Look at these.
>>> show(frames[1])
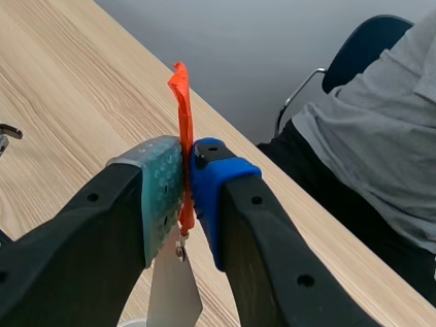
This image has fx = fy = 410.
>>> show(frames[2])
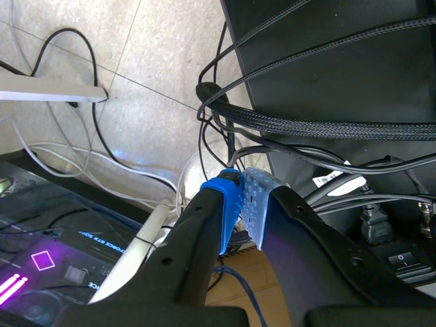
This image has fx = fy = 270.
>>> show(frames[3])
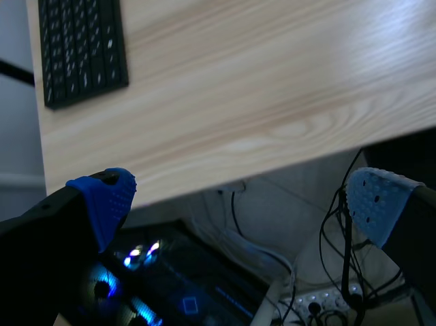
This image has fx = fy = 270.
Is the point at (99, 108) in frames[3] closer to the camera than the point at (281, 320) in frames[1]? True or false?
False
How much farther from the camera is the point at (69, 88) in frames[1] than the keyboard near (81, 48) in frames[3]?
24.9cm
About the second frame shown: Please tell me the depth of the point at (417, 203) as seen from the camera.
25.2cm
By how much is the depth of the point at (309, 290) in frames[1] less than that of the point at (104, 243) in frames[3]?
2.9cm
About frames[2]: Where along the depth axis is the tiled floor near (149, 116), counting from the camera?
77.4cm
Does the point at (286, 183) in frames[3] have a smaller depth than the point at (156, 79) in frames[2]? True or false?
False
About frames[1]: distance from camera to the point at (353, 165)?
74.8cm
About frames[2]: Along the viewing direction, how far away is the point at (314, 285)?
6.9cm
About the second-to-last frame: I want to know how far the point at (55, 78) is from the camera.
75.9cm
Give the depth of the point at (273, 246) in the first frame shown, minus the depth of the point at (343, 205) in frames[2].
-18.4cm
